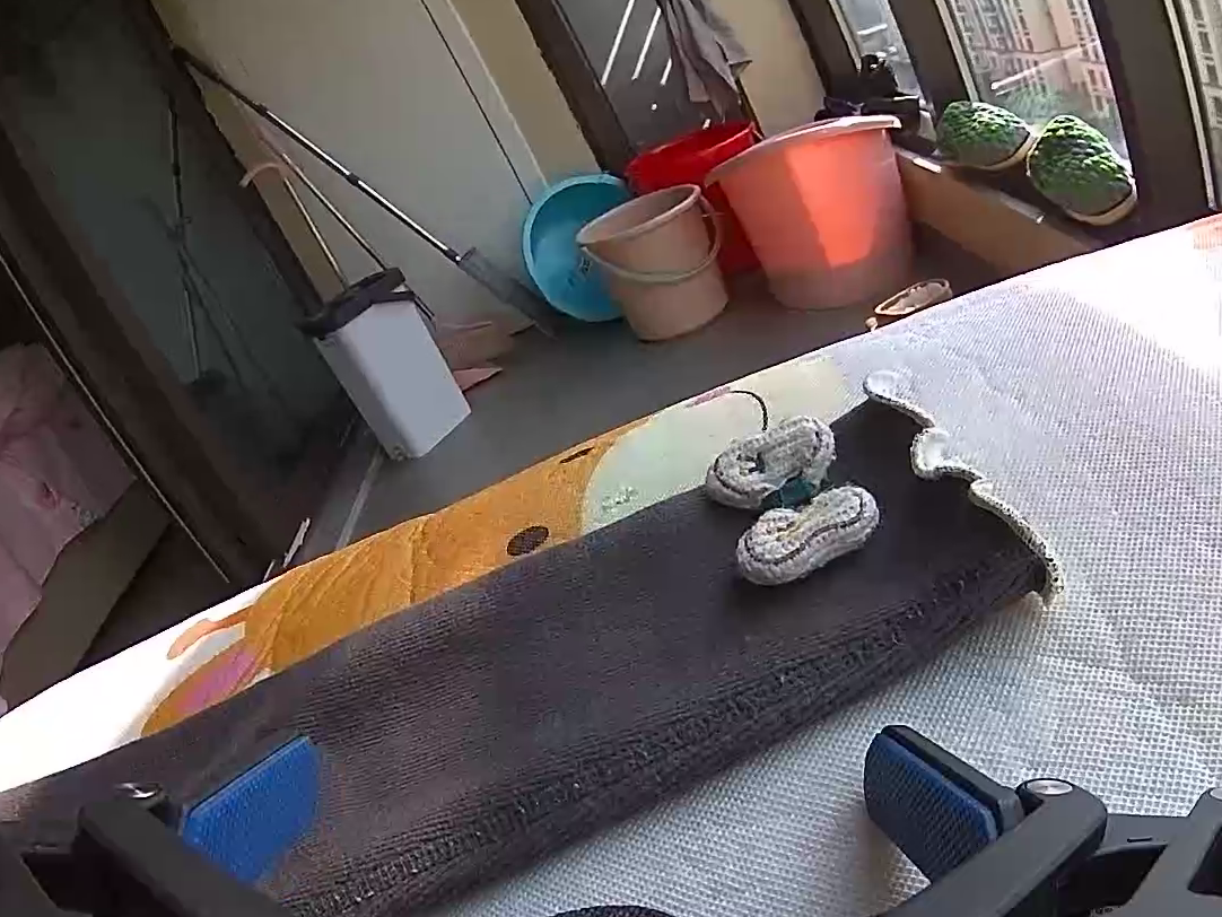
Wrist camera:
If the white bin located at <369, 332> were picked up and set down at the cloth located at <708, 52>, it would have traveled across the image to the right.
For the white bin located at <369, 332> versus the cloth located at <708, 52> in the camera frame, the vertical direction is down.
